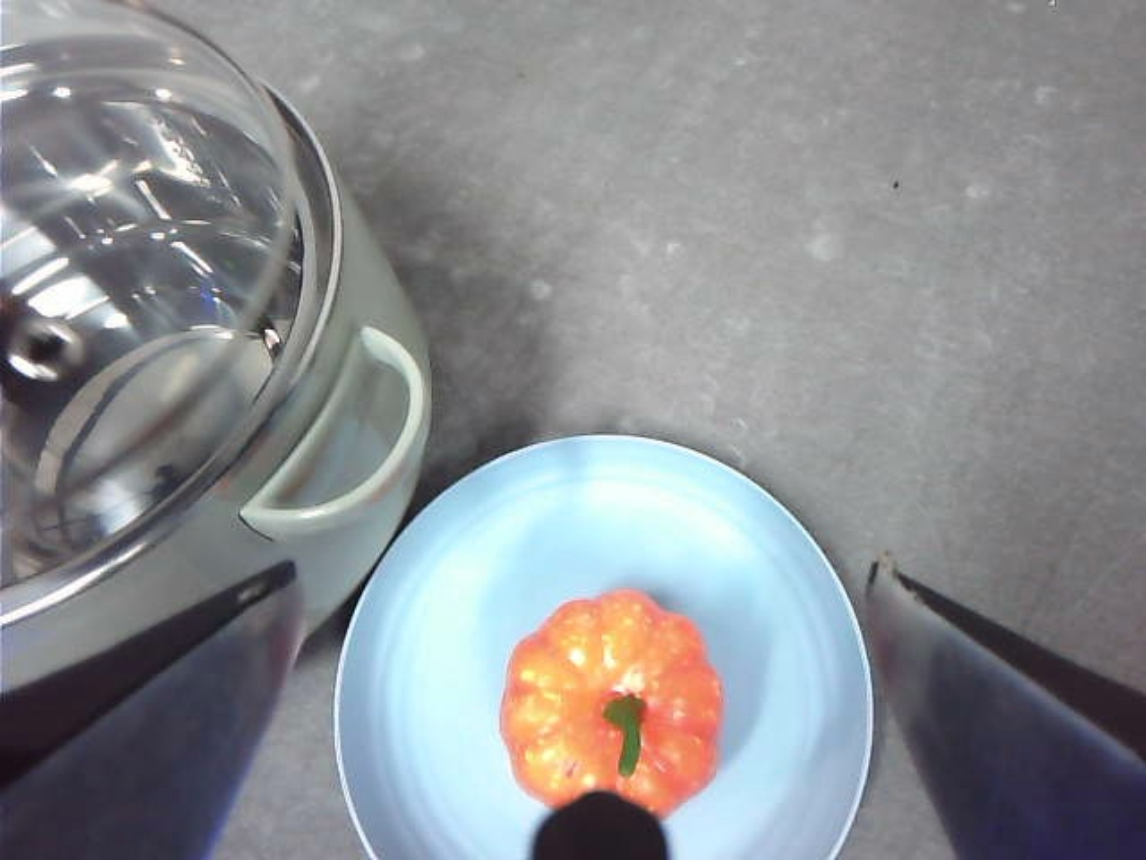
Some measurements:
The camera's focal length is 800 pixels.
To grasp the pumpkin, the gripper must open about 7.4 cm.
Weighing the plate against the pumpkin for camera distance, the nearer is the pumpkin.
